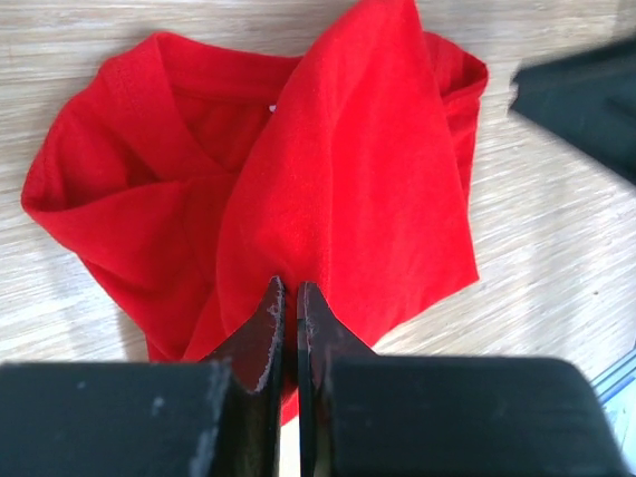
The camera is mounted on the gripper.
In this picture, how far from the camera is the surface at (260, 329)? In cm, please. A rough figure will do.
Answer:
Close to 10 centimeters.
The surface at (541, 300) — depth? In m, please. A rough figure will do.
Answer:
Somewhere near 0.47 meters.
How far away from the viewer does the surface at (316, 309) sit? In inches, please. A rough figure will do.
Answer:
Looks like 4 inches.
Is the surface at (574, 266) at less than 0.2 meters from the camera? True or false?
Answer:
false
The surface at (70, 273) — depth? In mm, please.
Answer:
Estimated at 206 millimeters.
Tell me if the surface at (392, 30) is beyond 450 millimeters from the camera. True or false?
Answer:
false
